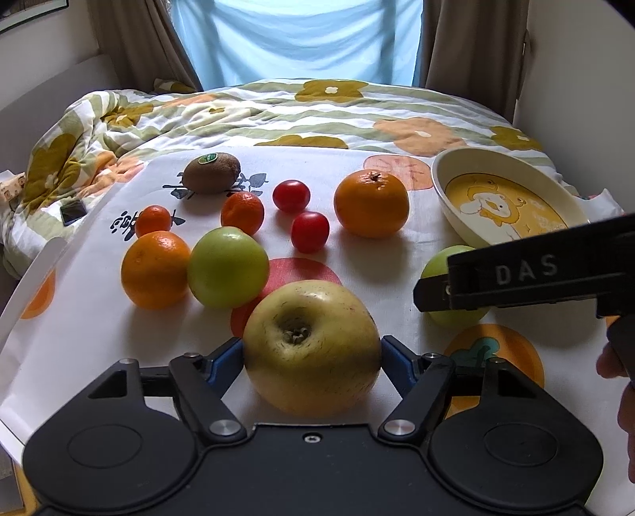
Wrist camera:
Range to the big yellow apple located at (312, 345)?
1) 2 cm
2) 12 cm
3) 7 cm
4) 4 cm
2) 12 cm
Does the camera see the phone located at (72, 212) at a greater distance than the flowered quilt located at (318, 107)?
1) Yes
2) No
2) No
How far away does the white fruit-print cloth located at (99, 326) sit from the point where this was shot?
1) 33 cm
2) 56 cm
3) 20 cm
3) 20 cm
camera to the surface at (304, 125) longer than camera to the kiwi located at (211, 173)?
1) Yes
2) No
1) Yes
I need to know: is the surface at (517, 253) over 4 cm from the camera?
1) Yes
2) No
1) Yes
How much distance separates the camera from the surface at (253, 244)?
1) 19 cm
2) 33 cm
1) 19 cm
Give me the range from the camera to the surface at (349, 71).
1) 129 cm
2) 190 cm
1) 129 cm
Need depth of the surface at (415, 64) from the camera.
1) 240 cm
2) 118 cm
2) 118 cm
